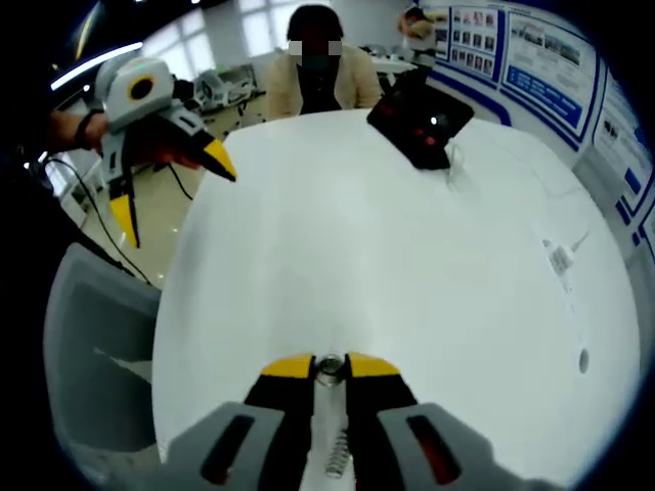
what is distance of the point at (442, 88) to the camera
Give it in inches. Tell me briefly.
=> Roughly 90.9 inches.
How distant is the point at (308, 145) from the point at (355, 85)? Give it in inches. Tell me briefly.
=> Around 17.8 inches, point to point.
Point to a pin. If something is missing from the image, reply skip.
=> (330, 369)
